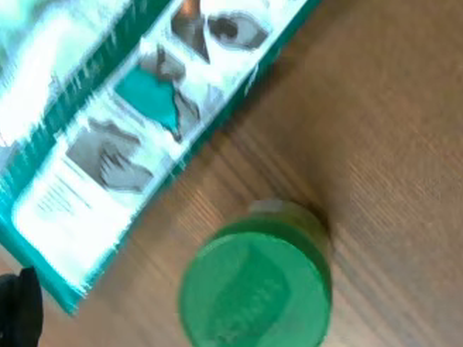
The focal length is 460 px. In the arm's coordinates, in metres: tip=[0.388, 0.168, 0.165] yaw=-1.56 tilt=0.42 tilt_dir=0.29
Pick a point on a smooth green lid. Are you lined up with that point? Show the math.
Smooth green lid: pixel (254, 301)
Spot straight below the gripper: (293, 187)
Gap right in the picture ≈ -0.011 m
Gap up in the picture ≈ -0.034 m
Picture right, in the arm's axes = (cos(yaw), sin(yaw)) = (cos(-1.56), sin(-1.56)) = (0.011, -1.000)
Picture up, in the arm's axes = (-sin(yaw), cos(yaw)) = (1.000, 0.011)
Move = gap right * picture right + gap up * picture up = -0.011 * (0.011, -1.000) + (-0.034) * (1.000, 0.011) = (-0.034, 0.011) m
New position = tip + move = (0.388, 0.168) + (-0.034, 0.011) = (0.354, 0.179) m
Length of the move = sqrt((-0.034)^2 + 0.011^2) = 0.036 m
Lined up (within 0.02 m)? 0.036 >= 0.02, so no
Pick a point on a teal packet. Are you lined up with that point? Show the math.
Teal packet: pixel (85, 138)
Spot straight below the gripper: (293, 187)
Gap right in the picture ≈ -0.120 m
Gap up in the picture ≈ 0.028 m
Picture right, in the arm's axes = (cos(yaw), sin(yaw)) = (cos(-1.56), sin(-1.56)) = (0.011, -1.000)
Picture up, in the arm's axes = (-sin(yaw), cos(yaw)) = (1.000, 0.011)
Move = gap right * picture right + gap up * picture up = -0.120 * (0.011, -1.000) + 0.028 * (1.000, 0.011) = (0.027, 0.120) m
New position = tip + move = (0.388, 0.168) + (0.027, 0.120) = (0.415, 0.288) m
Length of the move = sqrt(0.027^2 + 0.120^2) = 0.123 m
Lined up (within 0.02 m)? 0.123 >= 0.02, so no
